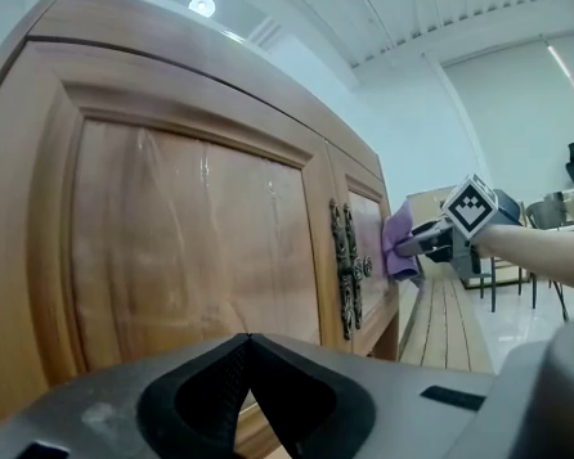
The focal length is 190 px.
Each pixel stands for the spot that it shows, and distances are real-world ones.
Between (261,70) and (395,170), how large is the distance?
2491mm

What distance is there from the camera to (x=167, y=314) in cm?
7.8

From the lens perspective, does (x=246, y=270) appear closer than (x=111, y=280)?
No

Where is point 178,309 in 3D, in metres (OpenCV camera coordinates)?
(-0.053, 0.040, 0.082)

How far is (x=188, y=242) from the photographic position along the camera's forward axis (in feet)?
0.304

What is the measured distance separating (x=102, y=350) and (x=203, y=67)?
0.186 m

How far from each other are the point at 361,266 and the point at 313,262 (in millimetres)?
50

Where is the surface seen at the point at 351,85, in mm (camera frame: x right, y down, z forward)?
(981, -1997, 2397)

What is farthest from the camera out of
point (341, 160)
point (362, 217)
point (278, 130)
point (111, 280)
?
point (362, 217)

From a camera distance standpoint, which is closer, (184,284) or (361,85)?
(184,284)

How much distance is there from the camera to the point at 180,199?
0.093 m

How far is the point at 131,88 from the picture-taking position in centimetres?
7.1

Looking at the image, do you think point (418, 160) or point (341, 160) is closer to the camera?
point (341, 160)

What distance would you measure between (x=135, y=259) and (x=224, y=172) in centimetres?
7.5

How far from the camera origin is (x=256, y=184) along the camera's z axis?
0.137 metres

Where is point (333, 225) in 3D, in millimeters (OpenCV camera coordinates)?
(46, -4, 194)

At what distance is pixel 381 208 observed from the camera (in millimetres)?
392

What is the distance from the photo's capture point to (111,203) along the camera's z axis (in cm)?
6.5

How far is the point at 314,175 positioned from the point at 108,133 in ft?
0.558

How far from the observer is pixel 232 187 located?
0.121 m

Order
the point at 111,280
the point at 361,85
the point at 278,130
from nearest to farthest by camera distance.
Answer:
the point at 111,280 → the point at 278,130 → the point at 361,85

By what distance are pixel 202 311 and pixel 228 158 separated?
9.8cm

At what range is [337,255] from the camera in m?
0.193
